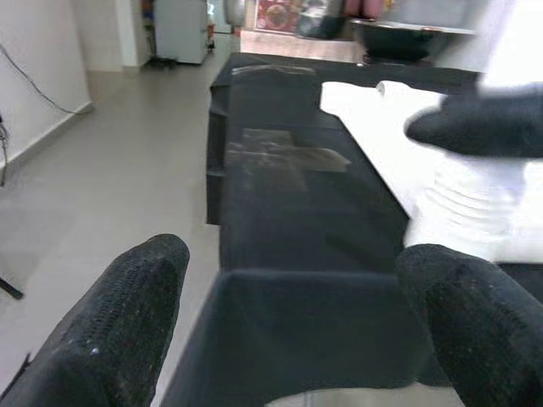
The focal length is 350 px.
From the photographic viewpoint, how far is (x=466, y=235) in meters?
0.218

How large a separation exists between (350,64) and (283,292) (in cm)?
77.8

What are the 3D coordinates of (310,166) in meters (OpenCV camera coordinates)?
(0.043, -0.040, 0.388)

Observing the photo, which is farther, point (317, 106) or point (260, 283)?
point (317, 106)

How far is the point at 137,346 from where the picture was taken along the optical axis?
0.221 feet

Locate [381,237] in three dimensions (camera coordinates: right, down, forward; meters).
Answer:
(0.090, 0.029, 0.287)

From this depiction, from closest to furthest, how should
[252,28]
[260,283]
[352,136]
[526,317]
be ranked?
[526,317] < [260,283] < [352,136] < [252,28]

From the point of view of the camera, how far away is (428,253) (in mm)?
91

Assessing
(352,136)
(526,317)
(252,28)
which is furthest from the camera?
(252,28)

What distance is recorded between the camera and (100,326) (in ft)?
0.204

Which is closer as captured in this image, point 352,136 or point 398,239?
point 398,239

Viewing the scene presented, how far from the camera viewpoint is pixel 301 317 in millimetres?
259

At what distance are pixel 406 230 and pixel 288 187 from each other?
0.116 metres

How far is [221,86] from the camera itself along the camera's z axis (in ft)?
2.878

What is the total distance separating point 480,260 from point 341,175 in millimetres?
300

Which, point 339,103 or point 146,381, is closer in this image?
point 146,381

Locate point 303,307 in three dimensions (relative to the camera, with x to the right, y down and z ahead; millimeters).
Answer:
(22, 77, 255)

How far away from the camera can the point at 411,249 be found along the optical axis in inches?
3.88

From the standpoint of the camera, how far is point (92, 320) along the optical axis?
63mm

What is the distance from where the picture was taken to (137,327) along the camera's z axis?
68 mm

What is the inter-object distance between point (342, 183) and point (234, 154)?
0.125 metres

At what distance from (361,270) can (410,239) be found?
4.7 centimetres

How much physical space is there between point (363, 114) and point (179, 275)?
42.3 cm
